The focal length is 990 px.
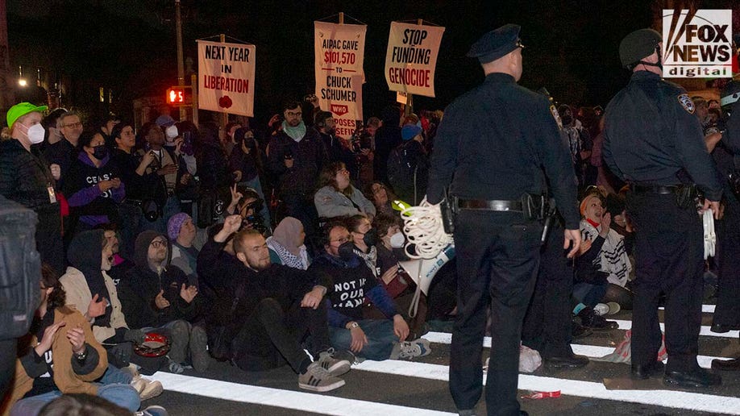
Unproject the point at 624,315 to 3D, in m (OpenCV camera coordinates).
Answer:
(2.44, 1.03, 9.51)

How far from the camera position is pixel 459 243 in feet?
18.5

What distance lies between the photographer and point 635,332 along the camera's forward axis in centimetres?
654

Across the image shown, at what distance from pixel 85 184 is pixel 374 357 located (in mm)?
4011

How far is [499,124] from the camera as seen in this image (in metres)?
5.44

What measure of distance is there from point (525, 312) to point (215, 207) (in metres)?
5.89

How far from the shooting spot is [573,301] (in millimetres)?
9148

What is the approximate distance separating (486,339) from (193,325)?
8.10 feet

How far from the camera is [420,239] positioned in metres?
6.41

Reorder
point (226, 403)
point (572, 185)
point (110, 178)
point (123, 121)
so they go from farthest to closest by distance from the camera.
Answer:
point (123, 121)
point (110, 178)
point (226, 403)
point (572, 185)

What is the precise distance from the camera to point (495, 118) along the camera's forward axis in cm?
545

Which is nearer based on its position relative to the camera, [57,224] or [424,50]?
[57,224]

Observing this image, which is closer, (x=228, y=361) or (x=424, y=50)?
(x=228, y=361)

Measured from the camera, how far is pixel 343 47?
17.8 metres

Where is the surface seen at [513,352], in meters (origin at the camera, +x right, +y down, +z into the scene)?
(0.79, 0.80, 5.46)

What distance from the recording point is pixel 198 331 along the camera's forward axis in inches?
305

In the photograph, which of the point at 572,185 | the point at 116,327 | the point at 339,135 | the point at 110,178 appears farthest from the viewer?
the point at 339,135

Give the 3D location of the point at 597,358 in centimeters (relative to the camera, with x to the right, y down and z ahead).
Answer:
(174, 115, 757)

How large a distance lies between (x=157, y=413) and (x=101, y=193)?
465 cm

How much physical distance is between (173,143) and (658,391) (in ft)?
27.4

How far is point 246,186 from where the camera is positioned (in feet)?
39.4

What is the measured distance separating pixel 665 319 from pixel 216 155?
23.9 ft

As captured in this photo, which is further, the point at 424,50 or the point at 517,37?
the point at 424,50
